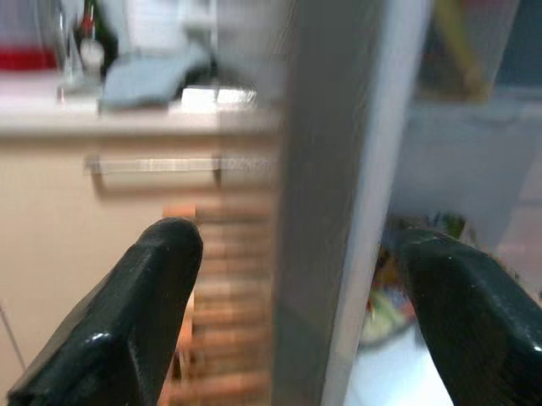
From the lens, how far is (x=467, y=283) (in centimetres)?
6.8

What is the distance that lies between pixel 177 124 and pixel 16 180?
0.807 feet

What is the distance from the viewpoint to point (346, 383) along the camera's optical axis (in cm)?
14.3

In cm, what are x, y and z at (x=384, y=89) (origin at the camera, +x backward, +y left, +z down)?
(-8.6, -2.8, -2.8)

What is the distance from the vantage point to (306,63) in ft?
0.27

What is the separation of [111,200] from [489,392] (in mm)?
554

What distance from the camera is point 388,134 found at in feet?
0.30

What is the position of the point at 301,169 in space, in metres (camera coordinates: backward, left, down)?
(-0.096, -0.008, -0.009)

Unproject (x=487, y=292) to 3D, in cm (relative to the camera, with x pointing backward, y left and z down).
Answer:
(-6.4, -4.0, 1.7)

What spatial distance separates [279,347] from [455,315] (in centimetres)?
6.9

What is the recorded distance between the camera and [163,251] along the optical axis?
0.08 metres

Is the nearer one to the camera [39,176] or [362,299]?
[362,299]

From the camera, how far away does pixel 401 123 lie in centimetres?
9.3

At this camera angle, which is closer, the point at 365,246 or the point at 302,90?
the point at 302,90

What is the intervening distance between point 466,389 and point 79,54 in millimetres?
993

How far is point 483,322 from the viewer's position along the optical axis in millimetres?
63

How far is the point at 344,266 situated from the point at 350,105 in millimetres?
50

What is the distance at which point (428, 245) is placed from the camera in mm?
86

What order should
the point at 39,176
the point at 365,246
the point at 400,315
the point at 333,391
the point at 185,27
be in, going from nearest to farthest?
the point at 365,246 < the point at 333,391 < the point at 400,315 < the point at 39,176 < the point at 185,27

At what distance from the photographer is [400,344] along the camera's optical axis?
28.2 centimetres

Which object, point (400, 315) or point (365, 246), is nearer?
point (365, 246)

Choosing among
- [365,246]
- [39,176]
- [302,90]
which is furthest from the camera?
[39,176]
